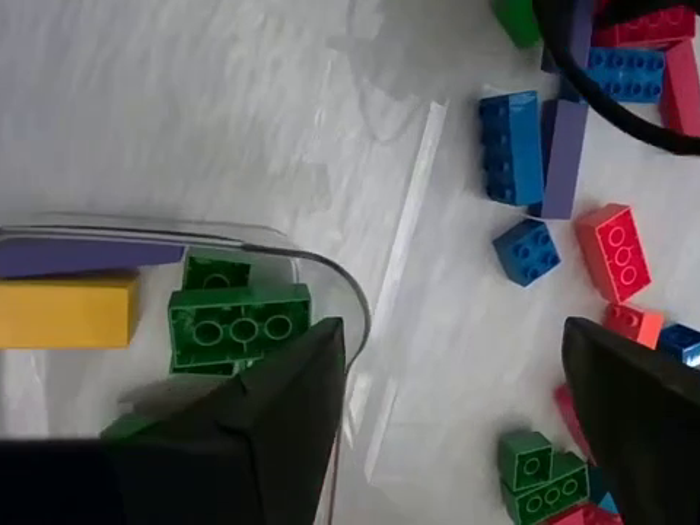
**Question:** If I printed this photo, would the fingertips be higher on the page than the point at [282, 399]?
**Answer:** Yes.

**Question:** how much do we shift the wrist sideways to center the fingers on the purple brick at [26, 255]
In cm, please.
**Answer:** Lining my fingers up with the purple brick at [26, 255] takes a sideways move of 17 cm left.

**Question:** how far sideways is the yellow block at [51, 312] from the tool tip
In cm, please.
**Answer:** Taken left-right from the claw, the yellow block at [51, 312] is located 17 cm left.

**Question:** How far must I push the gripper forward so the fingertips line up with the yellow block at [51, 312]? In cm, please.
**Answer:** Along where the gripper points, the separation between its tips and the yellow block at [51, 312] is 9 cm.

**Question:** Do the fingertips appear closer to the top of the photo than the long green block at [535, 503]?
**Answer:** Yes.

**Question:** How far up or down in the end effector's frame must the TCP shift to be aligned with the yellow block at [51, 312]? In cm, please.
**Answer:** In the gripper's own frame, the vertical correction needed to align with the yellow block at [51, 312] is 4 cm down.

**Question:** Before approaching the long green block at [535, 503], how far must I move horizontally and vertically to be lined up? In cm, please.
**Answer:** Centering the claw on the long green block at [535, 503] means moving it 9 cm right and 25 cm down.

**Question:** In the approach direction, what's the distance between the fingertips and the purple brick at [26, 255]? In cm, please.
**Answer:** Moving straight along its axis, the tool tip reaches the level of the purple brick at [26, 255] after 9 cm.

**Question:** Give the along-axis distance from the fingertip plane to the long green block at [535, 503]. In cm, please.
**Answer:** Counting only the direction the gripper points, the long green block at [535, 503] is ahead of the jaw tips by 18 cm.

